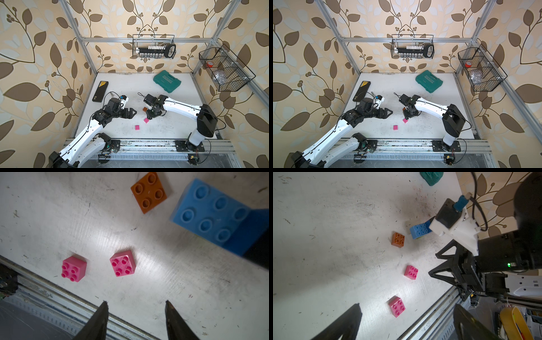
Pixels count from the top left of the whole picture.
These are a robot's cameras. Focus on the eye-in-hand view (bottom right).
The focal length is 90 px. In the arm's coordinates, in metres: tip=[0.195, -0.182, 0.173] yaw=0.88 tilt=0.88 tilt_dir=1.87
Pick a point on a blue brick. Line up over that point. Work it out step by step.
Blue brick: pixel (419, 230)
Spot straight below the gripper: (369, 292)
Error right in the image: about 0.108 m
Error up in the image: about 0.153 m
Image right, in the arm's axes = (cos(yaw), sin(yaw)) = (cos(0.88), sin(0.88)) = (0.637, 0.771)
Image up, in the arm's axes = (-sin(yaw), cos(yaw)) = (-0.771, 0.637)
Move = error right * image right + error up * image up = 0.108 * (0.637, 0.771) + 0.153 * (-0.771, 0.637) = (-0.049, 0.181) m
Target = tip + move = (0.195, -0.182) + (-0.049, 0.181) = (0.146, -0.001) m
Length of the move = sqrt((-0.049)^2 + 0.181^2) = 0.188 m
Already lined up (within 0.02 m)? 0.188 >= 0.02, so no
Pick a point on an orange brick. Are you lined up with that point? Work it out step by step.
Orange brick: pixel (398, 240)
Spot straight below the gripper: (369, 292)
Error right in the image: about 0.060 m
Error up in the image: about 0.129 m
Image right, in the arm's axes = (cos(yaw), sin(yaw)) = (cos(0.88), sin(0.88)) = (0.637, 0.771)
Image up, in the arm's axes = (-sin(yaw), cos(yaw)) = (-0.771, 0.637)
Move = error right * image right + error up * image up = 0.060 * (0.637, 0.771) + 0.129 * (-0.771, 0.637) = (-0.061, 0.128) m
Target = tip + move = (0.195, -0.182) + (-0.061, 0.128) = (0.134, -0.054) m
Length of the move = sqrt((-0.061)^2 + 0.128^2) = 0.142 m
Lined up (within 0.02 m)? 0.142 >= 0.02, so no
